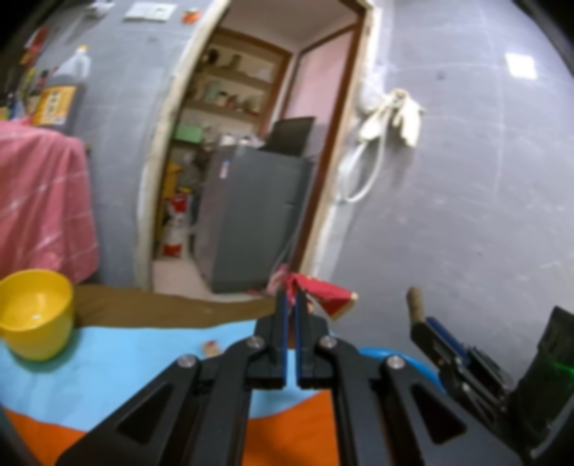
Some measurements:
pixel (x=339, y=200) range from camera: 93 cm.
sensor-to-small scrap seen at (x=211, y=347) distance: 23 cm.
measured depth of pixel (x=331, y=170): 90 cm.
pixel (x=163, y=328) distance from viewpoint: 24 cm.
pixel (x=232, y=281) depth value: 125 cm.
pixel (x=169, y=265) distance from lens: 138 cm.
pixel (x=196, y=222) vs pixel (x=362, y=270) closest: Pixel (x=362, y=270).
